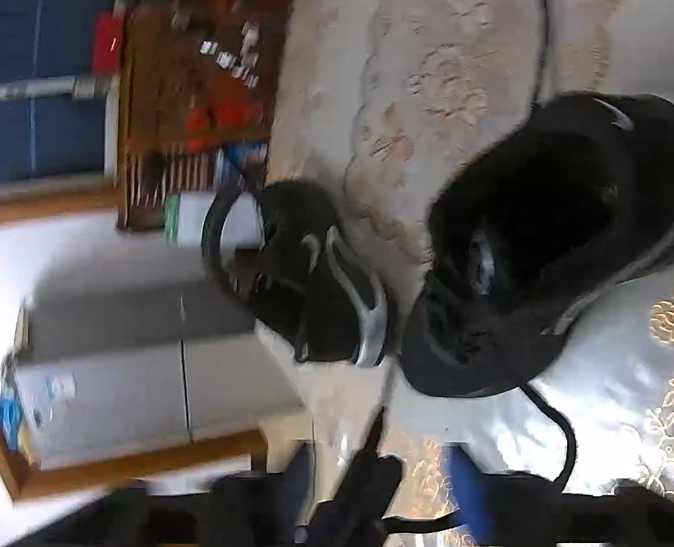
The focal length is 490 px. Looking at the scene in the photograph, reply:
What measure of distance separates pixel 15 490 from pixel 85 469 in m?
0.527

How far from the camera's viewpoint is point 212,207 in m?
1.650

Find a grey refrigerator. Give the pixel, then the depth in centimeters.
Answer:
(147,362), 197.1 centimeters

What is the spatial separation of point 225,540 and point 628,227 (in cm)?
19.8

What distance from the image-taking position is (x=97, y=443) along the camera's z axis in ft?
6.383

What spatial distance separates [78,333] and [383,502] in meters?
2.059

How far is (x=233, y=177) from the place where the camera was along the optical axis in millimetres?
1667

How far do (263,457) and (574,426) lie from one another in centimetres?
326.5

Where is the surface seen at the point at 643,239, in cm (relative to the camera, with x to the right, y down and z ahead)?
(13.6, -1.8, 19.3)

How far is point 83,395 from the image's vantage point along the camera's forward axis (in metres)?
1.850

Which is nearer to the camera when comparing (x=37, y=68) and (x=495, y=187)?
(x=495, y=187)

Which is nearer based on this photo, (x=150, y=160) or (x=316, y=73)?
(x=316, y=73)

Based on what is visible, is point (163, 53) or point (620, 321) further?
point (163, 53)

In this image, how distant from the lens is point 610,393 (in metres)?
0.287

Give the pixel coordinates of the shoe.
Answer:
(568, 242)

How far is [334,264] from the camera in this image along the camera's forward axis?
20.94 inches

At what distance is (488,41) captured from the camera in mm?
358

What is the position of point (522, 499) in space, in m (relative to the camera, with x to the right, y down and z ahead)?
(0.032, 0.039, 0.075)

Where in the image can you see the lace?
(570, 441)

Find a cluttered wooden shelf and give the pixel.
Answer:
(194, 62)

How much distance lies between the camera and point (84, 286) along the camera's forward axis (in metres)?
2.290
